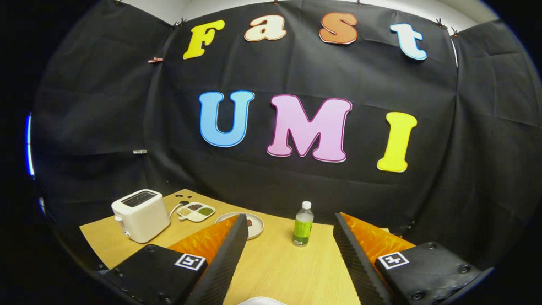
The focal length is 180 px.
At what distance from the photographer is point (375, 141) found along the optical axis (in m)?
0.715

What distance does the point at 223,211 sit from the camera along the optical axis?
86.3cm

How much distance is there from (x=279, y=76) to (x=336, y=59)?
0.947 ft

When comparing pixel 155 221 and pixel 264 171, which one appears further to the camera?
pixel 264 171

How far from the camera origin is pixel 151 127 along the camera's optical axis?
3.596ft

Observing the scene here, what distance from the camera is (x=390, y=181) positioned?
0.719 m

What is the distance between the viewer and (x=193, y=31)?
0.904 metres

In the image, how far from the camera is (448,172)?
57.9cm

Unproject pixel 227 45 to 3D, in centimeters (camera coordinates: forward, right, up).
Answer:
(84.4, -27.5, 69.2)

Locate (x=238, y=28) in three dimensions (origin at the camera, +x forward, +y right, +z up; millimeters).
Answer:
(805, -220, 820)

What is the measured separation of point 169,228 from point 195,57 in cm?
109.2

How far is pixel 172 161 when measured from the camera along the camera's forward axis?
1.123m

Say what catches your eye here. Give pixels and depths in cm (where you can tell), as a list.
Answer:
- round plate (255, 224): 75.1 cm
- small divided tray (196, 211): 79.8 cm
- white toaster (141, 215)
- green bottle (302, 224): 57.7 cm

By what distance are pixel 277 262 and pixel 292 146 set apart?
56.9 centimetres

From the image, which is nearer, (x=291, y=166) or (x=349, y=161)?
(x=349, y=161)

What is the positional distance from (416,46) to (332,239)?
1172 millimetres

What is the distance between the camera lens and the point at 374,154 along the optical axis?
2.379 feet
